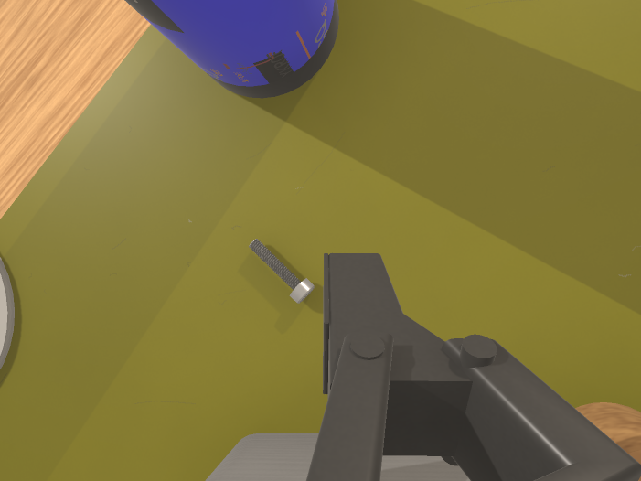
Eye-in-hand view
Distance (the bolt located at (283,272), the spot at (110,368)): 88 millimeters.
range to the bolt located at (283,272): 193 millimeters.
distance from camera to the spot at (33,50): 223 millimeters.
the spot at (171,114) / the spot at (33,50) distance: 76 millimeters.
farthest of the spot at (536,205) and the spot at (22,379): The spot at (22,379).
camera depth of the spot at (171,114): 209 millimeters.
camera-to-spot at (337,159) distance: 196 millimeters.
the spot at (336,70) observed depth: 197 millimeters.
